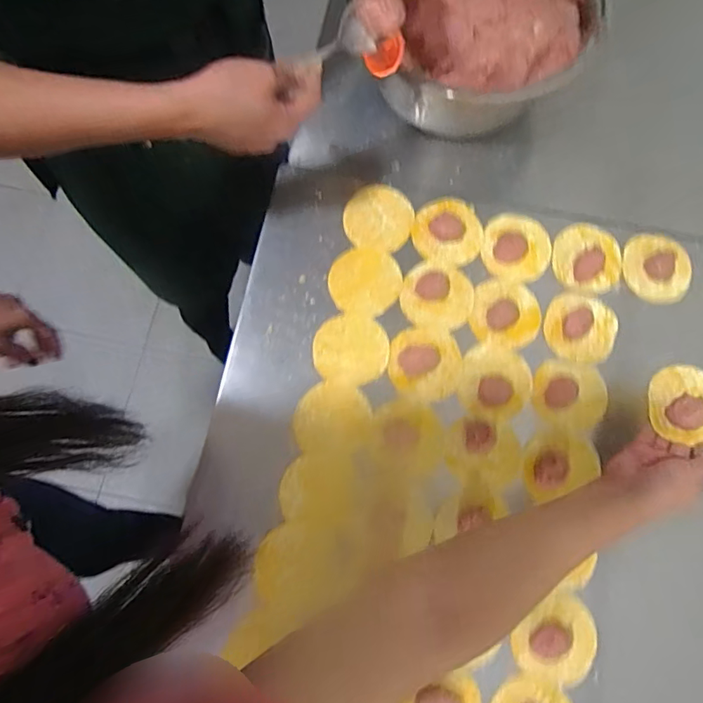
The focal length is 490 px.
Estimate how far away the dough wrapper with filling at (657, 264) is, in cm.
59.6
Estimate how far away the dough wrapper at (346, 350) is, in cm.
56.1
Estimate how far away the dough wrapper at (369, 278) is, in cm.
58.1
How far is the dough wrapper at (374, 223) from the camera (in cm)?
60.3
